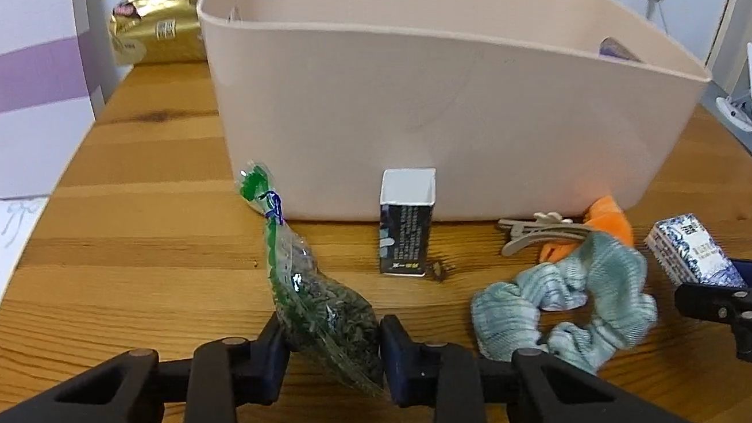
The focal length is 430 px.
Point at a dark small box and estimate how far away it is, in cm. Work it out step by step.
Pixel: (406, 222)
Opposite edges: (379, 221), (430, 222)
Size in the image = √((430 - 379)² + (222 - 221)²) = 51 px
True size ≈ 2.3 cm
Distance from the camera = focal length × true size / size in the image = 430 × 2.3 / 51 = 19.4 cm
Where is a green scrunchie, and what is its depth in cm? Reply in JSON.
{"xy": [566, 306], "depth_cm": 18.0}
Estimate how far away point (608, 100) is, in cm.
16.5
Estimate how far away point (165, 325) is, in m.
0.189
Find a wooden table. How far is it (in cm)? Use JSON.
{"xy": [152, 248], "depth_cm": 22.2}
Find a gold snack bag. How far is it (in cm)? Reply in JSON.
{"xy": [158, 24], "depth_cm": 35.7}
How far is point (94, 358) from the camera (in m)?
0.173
